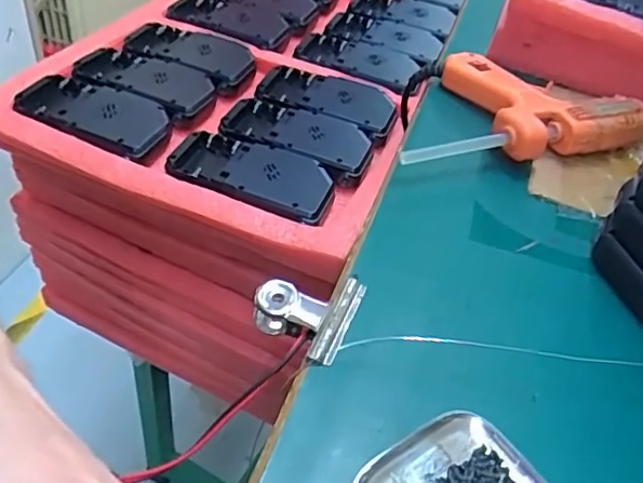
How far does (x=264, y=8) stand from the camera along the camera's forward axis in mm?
631

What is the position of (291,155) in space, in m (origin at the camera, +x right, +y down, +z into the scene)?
(-0.022, -0.063, 0.460)

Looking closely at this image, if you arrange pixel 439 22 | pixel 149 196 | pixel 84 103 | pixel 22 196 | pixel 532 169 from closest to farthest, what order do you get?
1. pixel 532 169
2. pixel 149 196
3. pixel 84 103
4. pixel 22 196
5. pixel 439 22

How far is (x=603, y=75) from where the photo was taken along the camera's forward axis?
18.49 inches

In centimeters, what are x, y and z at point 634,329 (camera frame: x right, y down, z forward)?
(15.6, 4.3, 30.7)

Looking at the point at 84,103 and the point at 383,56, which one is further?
the point at 383,56

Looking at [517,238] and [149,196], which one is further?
[149,196]

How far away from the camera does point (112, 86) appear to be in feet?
1.618

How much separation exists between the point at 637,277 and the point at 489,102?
16.9 centimetres

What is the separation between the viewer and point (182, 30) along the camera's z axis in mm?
577

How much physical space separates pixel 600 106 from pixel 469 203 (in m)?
0.117

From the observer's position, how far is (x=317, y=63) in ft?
1.822

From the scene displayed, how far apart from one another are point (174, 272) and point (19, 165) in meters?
0.150

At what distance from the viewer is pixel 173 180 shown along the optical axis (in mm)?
432

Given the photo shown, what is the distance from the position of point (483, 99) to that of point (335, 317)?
0.220 metres

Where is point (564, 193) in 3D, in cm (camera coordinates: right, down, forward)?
(14.5, -2.8, 36.9)

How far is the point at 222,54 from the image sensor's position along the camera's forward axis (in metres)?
0.550

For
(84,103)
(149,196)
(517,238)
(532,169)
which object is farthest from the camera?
(84,103)

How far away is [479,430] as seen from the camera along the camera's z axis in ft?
0.824

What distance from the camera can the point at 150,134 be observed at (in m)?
0.458

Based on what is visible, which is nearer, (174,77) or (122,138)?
(122,138)

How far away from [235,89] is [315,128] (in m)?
0.089

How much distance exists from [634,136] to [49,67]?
1.450ft
